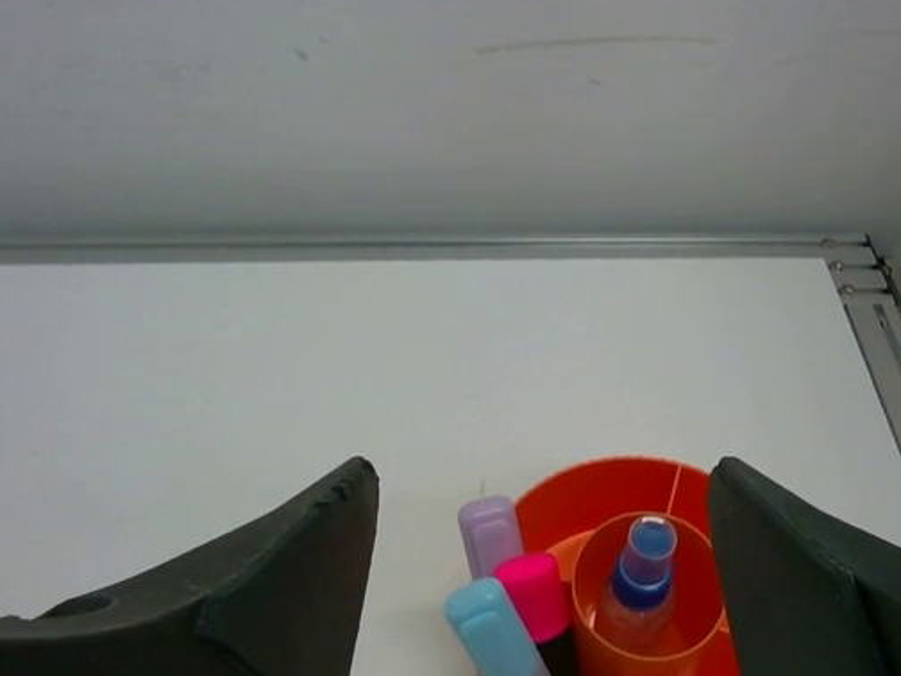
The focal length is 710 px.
**Question:** Suppose a tracker confused the two and placed the blue-capped bottle at (646, 567) at the lilac eraser's location. In the image, is its error toward the right or left?
**Answer:** Left.

**Question:** If the blue-capped bottle at (646, 567) were knocked straight sideways toward the closer of the photo's left and right edges, which edge would it head for, right or left?
**Answer:** Right.

